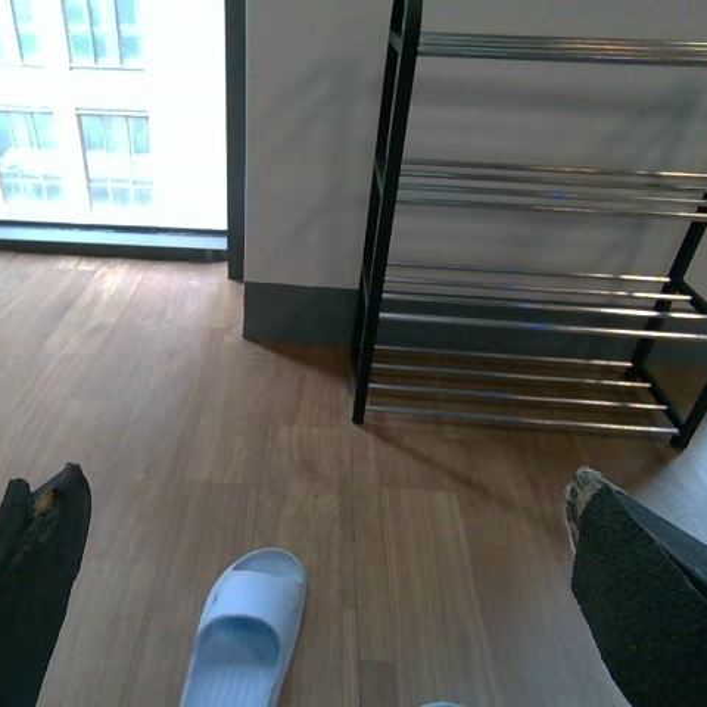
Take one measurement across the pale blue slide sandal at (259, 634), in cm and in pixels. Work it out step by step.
Actual size ~ 9.5 cm
Edge pixels: (201, 621), (294, 643)
Size in pixels = sqrt((294 - 201)**2 + (643 - 621)**2) = 96 px
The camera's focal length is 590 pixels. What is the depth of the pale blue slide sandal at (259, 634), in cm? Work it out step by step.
Distance from the camera = focal length * actual size / size in pixels = 590 * 9.5 / 96 = 58.4 cm
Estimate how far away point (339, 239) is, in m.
0.925
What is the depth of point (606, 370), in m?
1.024
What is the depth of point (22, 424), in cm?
86.0
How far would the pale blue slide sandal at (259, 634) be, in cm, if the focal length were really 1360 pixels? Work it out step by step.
Distance from the camera = focal length * actual size / size in pixels = 1360 * 9.5 / 96 = 134.6 cm
